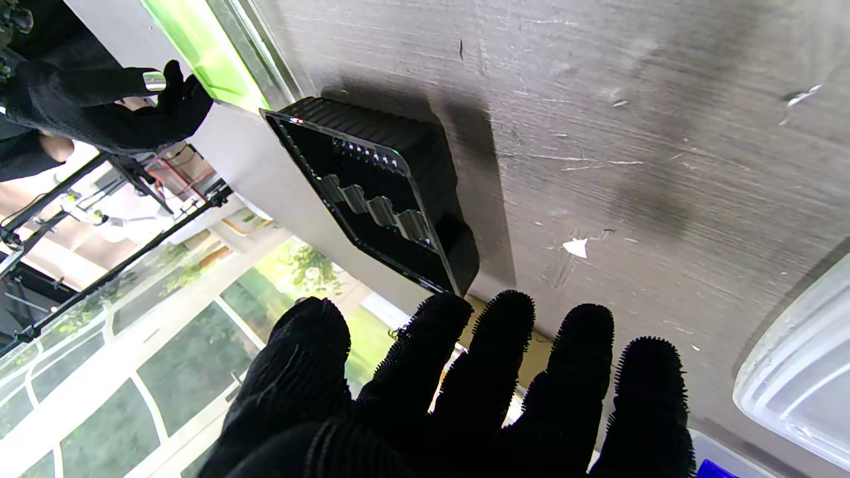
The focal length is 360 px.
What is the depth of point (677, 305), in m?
0.173
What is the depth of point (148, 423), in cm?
63.6
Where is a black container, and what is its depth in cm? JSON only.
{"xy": [346, 164], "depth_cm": 27.6}
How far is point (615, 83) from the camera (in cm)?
11.7
